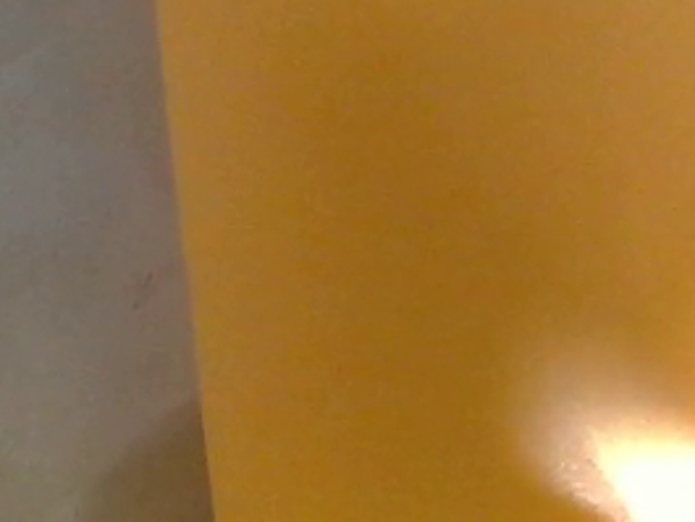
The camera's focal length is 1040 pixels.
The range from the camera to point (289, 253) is 8 centimeters.
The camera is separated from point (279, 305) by 8 centimeters.
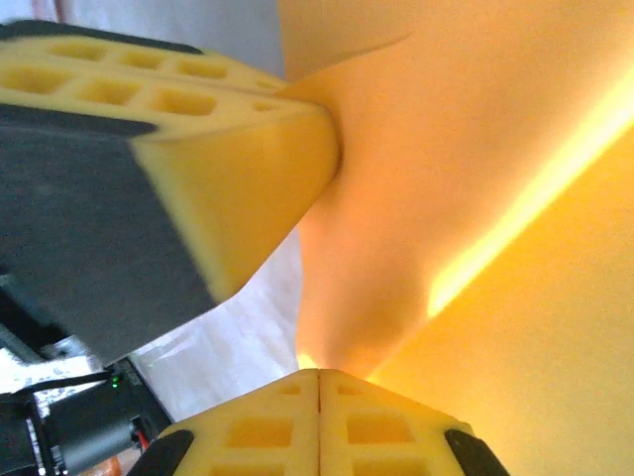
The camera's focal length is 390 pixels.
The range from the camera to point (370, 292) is 9 centimeters.
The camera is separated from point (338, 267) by 10 centimeters.
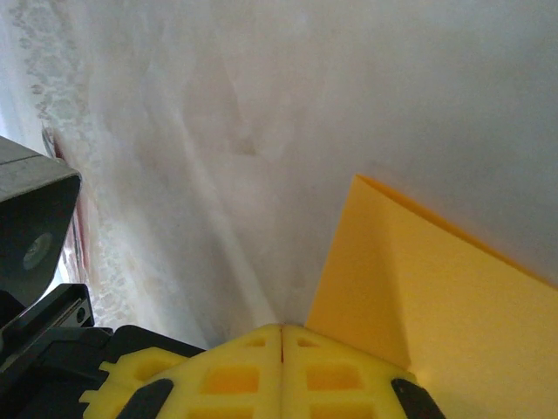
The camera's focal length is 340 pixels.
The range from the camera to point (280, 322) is 10 centimeters.
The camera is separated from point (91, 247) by 28 centimeters.
